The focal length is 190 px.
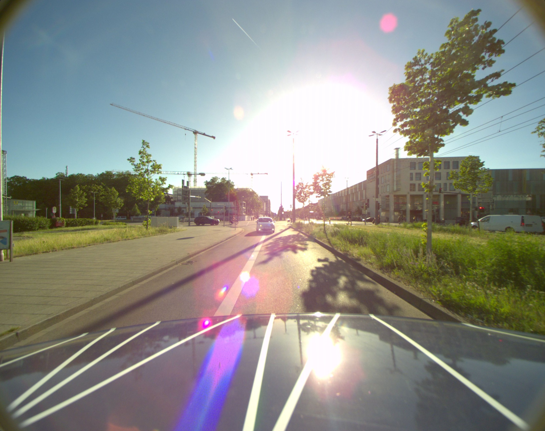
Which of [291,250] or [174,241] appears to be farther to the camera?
[174,241]

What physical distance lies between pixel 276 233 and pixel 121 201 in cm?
2955

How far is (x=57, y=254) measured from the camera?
753cm

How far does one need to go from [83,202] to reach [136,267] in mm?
38757

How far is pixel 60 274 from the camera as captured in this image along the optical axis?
5260mm

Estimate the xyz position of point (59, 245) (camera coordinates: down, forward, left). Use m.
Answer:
(1.20, 8.13, 9.08)

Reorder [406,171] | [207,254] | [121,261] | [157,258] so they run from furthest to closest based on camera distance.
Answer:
1. [406,171]
2. [207,254]
3. [157,258]
4. [121,261]

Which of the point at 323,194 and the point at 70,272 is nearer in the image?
the point at 70,272

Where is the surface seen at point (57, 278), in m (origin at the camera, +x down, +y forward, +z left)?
(1.57, 4.98, 5.62)

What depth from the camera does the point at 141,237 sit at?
41.5 ft

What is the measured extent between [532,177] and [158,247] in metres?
105

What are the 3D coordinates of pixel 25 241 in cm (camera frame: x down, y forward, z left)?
(105, 861, 1113)

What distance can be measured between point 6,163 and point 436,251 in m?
38.3

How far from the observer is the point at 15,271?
5409 millimetres

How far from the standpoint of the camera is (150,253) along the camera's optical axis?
8212mm

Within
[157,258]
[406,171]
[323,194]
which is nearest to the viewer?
[157,258]

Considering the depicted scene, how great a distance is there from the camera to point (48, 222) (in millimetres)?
21400

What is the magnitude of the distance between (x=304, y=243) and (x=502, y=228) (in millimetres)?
21811

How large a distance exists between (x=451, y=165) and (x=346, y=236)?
76035 millimetres

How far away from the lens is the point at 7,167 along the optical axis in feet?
69.7

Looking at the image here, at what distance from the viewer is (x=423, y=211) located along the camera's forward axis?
6260 centimetres

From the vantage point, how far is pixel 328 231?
13.1m

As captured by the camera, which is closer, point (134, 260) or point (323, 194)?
point (134, 260)
